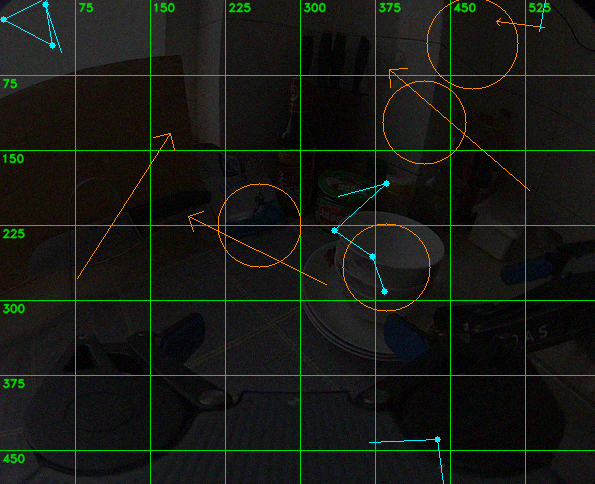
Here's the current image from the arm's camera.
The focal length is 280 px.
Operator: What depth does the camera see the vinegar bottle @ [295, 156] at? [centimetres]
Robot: 43.5
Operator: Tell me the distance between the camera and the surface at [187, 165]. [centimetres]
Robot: 38.4
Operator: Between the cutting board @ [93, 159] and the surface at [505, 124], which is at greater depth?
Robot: surface at [505, 124]
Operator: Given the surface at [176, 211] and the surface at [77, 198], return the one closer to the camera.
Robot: surface at [77, 198]
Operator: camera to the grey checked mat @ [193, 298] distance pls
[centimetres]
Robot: 32.8
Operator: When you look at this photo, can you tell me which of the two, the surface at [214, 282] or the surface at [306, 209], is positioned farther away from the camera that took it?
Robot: surface at [306, 209]
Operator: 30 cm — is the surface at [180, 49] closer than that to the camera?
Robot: No
